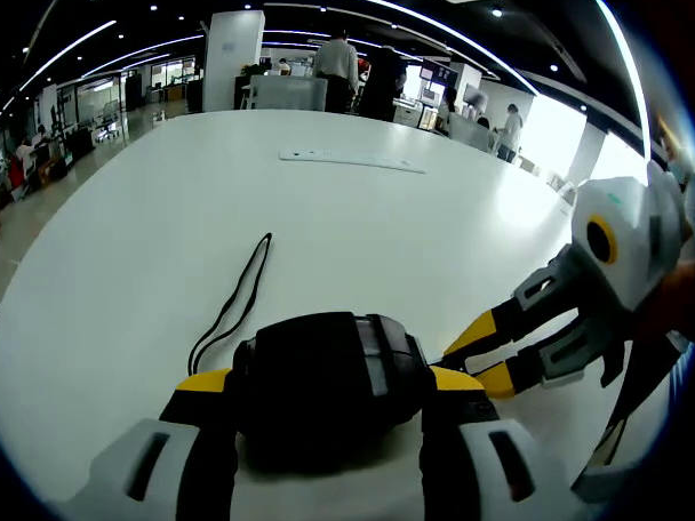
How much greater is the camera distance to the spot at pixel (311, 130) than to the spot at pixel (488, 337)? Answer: Just about 420 millimetres.
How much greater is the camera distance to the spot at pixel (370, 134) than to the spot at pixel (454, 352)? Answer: Just about 495 millimetres.
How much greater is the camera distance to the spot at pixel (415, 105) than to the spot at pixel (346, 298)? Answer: Just about 2637 millimetres.
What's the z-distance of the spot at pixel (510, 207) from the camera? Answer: 485 millimetres, roughly.
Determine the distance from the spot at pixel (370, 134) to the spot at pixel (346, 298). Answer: The distance is about 621 millimetres.
